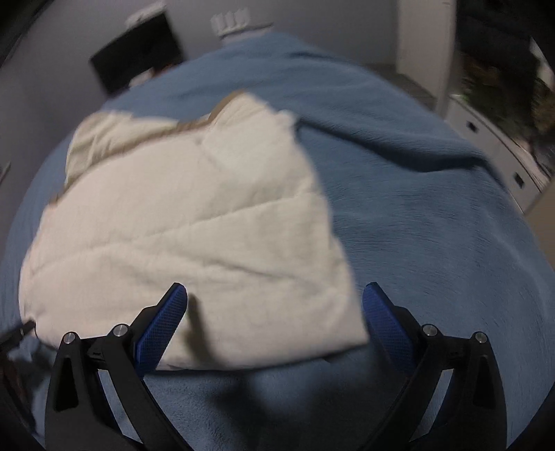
Find the bare blue blanket and give the pixel. Write null for anything that's not in the picture. -> column 434, row 226
Depth to pixel column 316, row 217, please. Use cm. Just the number. -> 14.7
